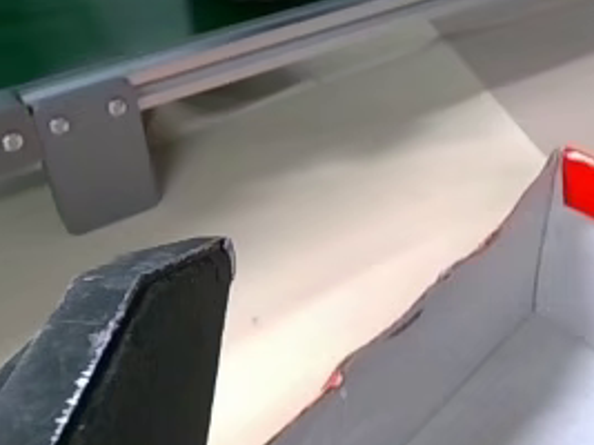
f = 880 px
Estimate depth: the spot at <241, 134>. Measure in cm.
46.2 centimeters
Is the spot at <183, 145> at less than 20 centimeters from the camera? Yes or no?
No
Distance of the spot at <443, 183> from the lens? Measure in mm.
424 millimeters
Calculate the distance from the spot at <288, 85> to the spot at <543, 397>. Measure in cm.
24.4 centimeters
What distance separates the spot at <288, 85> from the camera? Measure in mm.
491 millimeters
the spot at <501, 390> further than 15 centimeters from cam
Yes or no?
Yes
